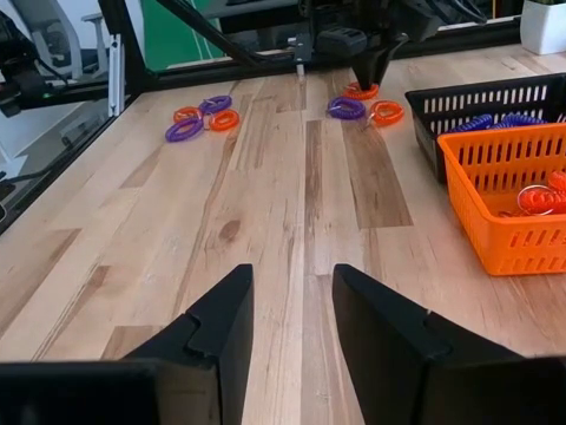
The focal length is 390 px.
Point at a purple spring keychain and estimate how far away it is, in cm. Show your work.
Pixel: (346, 108)
Opposite edges: (329, 105), (365, 114)
Size in pixels = sqrt((365 - 329)^2 + (114 - 105)^2) = 37 px
Actual size: about 5.0 cm
Depth = focal length * actual size / size in pixels = 390 * 5.0 / 37 = 52.7 cm
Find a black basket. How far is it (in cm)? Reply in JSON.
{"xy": [558, 98], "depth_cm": 36.3}
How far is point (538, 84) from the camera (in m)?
0.364
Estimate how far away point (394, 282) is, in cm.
26.1
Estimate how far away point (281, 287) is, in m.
0.275
